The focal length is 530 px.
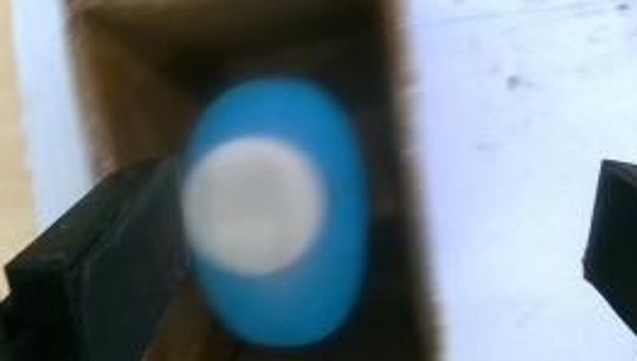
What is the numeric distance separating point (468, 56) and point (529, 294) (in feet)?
0.479

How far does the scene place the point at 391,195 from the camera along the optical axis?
310mm

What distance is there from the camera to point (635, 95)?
298 millimetres

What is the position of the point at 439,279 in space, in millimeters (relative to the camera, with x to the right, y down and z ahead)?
(73, 60, 318)

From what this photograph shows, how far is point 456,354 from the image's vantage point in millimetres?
321

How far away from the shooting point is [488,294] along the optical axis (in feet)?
1.037

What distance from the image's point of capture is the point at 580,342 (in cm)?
31.4

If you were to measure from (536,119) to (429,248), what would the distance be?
3.88 inches

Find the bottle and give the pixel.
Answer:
[272,211]

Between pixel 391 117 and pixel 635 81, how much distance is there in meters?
0.144

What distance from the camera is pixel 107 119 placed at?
0.168 metres

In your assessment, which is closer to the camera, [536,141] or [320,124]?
[320,124]

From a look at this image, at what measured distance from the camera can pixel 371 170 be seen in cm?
30.9

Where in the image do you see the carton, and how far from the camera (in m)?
(182,15), 0.177 m

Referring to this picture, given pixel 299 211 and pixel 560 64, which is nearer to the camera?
pixel 299 211

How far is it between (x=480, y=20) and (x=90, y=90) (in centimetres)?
22.8

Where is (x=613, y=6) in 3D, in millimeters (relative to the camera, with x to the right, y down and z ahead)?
(172, -102, 295)

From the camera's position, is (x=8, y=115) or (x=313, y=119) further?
(x=8, y=115)

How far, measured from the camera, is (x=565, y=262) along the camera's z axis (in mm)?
311
